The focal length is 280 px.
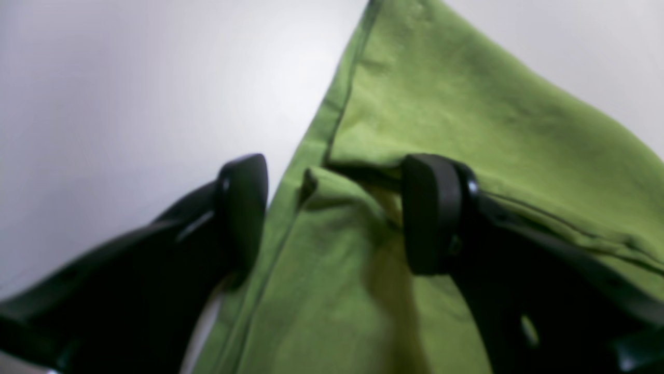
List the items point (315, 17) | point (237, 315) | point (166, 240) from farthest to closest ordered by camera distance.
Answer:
1. point (315, 17)
2. point (237, 315)
3. point (166, 240)

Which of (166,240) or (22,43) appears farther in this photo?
(22,43)

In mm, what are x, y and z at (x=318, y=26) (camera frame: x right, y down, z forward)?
(-9, -81, 140)

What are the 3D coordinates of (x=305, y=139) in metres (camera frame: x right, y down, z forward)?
(-0.015, -0.023, 0.128)

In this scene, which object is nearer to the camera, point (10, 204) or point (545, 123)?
point (10, 204)

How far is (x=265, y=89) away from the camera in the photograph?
128 millimetres

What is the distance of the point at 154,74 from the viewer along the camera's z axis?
11.9 cm

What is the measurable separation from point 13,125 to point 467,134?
196mm

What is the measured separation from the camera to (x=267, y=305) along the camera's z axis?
0.101 meters

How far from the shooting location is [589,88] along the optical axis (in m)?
0.174

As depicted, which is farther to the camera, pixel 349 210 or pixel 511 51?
pixel 511 51

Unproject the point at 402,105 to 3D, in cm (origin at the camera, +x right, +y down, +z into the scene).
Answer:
(3.2, -4.2, 14.0)

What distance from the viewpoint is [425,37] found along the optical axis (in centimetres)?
14.0

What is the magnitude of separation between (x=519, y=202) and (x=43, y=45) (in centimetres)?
21.8

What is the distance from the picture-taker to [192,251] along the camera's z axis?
2.81 inches

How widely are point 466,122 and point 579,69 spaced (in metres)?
0.098

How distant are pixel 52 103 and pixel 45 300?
0.347ft

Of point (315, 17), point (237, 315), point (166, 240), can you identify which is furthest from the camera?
point (315, 17)

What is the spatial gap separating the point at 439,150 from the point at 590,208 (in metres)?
0.089

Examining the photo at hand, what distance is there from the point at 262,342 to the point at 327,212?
0.171ft

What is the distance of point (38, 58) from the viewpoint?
110mm

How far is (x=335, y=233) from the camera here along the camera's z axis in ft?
0.368

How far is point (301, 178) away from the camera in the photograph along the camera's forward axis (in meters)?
0.116
